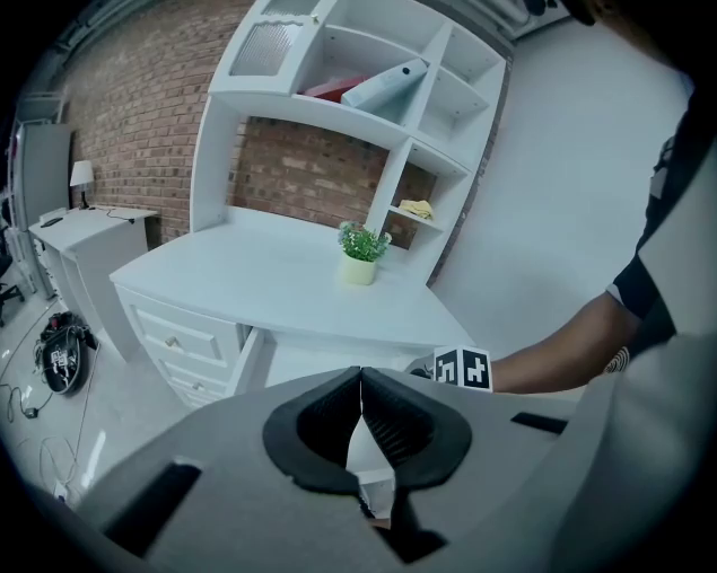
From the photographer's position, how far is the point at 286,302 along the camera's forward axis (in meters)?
0.368

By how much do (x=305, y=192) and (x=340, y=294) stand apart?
0.604 metres

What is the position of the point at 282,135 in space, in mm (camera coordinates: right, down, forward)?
(-353, -700, 596)

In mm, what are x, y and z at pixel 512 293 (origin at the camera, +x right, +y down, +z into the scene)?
(679, 35, 605)

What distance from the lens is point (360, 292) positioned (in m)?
0.505

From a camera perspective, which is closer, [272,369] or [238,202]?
[272,369]

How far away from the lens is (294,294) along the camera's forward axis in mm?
399

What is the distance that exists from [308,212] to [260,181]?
0.965ft

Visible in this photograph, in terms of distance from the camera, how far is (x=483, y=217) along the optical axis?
0.797 m

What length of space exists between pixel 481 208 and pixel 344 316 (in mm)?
1009

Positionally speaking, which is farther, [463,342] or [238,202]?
[238,202]

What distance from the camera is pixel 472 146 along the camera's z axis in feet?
1.606

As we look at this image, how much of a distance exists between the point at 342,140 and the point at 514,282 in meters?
1.020

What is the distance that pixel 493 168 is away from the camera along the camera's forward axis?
0.713m

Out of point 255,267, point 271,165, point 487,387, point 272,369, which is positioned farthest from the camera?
point 271,165

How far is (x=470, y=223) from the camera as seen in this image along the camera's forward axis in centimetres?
89.2

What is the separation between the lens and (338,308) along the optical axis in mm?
411

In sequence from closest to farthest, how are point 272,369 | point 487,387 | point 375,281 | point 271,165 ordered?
point 487,387 → point 272,369 → point 375,281 → point 271,165

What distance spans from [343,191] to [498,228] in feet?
2.675

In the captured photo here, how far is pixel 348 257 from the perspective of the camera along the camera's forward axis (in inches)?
20.14

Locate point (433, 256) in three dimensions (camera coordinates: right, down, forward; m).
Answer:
(0.320, -0.128, 0.692)

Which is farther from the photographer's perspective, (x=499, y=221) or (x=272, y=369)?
(x=499, y=221)

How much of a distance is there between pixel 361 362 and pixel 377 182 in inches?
31.93
